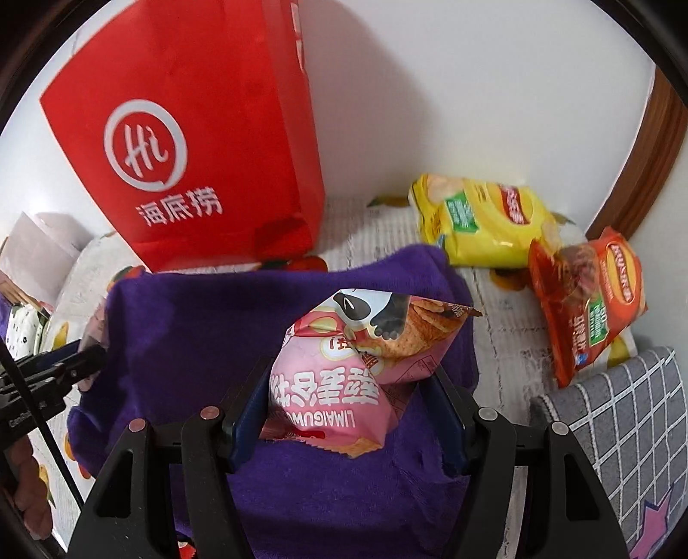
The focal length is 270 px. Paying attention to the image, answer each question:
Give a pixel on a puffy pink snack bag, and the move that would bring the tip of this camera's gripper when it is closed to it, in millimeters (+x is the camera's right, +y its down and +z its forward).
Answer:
[379,327], offset (10, -24, -37)

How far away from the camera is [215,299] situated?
21.2 centimetres

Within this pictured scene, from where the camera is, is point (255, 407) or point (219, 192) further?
point (219, 192)

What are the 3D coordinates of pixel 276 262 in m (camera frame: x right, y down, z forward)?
(-0.072, -0.030, 0.256)

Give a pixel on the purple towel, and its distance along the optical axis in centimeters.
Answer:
(194, 323), 21.5 centimeters

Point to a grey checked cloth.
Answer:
(624,409)

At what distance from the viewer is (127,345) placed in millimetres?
204

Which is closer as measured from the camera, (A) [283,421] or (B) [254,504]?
(A) [283,421]

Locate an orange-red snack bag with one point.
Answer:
[589,297]

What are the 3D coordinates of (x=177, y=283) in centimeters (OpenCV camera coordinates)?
(-15.8, -0.9, 20.9)

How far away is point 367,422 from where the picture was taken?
0.250 ft

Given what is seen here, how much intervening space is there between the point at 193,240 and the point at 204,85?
15.0cm

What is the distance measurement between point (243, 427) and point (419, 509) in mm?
140

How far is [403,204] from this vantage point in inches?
11.84

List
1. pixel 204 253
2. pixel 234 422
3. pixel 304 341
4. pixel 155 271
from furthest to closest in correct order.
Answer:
pixel 155 271
pixel 204 253
pixel 304 341
pixel 234 422

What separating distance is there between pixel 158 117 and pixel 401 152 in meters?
0.244

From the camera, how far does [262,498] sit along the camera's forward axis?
0.137 metres

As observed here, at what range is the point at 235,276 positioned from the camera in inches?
8.11

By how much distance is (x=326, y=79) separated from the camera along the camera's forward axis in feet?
0.634

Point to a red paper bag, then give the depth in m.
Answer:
(194,151), 0.142 m

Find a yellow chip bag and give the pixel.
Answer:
(482, 219)

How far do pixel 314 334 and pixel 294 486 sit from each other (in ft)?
0.429

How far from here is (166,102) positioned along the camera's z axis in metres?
0.105
